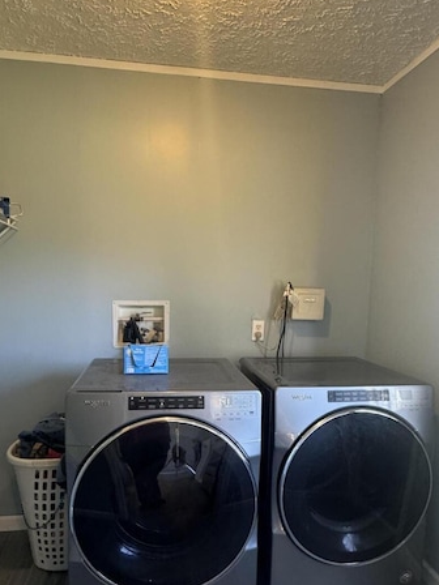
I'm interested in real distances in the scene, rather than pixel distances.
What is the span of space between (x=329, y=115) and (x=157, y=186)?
0.95 meters

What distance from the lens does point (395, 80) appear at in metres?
2.28

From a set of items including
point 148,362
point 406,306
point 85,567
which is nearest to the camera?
point 85,567

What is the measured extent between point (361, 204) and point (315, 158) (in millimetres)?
336

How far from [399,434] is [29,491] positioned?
5.10 feet

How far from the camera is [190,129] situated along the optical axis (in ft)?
7.37

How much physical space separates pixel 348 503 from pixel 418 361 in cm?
72

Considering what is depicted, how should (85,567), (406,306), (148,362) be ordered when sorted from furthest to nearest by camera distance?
(406,306)
(148,362)
(85,567)

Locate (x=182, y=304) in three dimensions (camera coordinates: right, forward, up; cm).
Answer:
(-19, 223, -8)

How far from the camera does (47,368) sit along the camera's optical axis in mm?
2133

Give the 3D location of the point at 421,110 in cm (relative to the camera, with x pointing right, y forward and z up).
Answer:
(89, 206, 78)

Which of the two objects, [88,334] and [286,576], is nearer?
[286,576]

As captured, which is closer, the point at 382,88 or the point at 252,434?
the point at 252,434

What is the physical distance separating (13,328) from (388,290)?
6.08 ft

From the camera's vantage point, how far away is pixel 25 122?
2135 mm

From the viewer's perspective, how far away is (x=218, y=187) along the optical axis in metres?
2.26

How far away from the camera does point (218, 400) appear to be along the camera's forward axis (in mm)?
1420

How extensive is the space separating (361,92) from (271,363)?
1.46 metres

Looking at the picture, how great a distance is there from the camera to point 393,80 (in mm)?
2293

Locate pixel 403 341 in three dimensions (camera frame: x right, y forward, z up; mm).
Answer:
(867, 2051, -250)

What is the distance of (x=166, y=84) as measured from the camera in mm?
2238

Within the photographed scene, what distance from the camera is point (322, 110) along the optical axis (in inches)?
92.6
